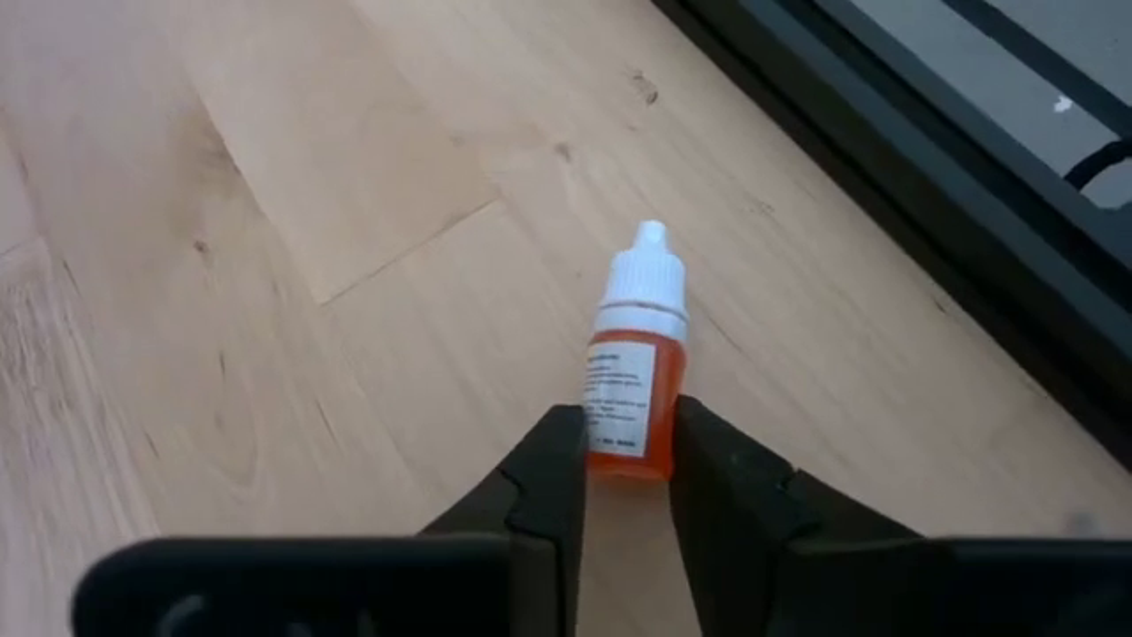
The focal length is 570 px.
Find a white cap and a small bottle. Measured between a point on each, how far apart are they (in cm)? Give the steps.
White cap: at (646, 273), depth ≈ 10.8 cm
Small bottle: at (634, 356), depth ≈ 9.9 cm
Offset across the image ≈ 1.5 cm
Depth offset = 10.8 − 9.9 = 0.9 cm
Distance = √(offset across the image² + depth offset²) = √(1.5² + 0.9²) = 1.7 cm
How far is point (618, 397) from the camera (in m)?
0.096
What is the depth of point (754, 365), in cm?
11.2
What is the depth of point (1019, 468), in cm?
10.2
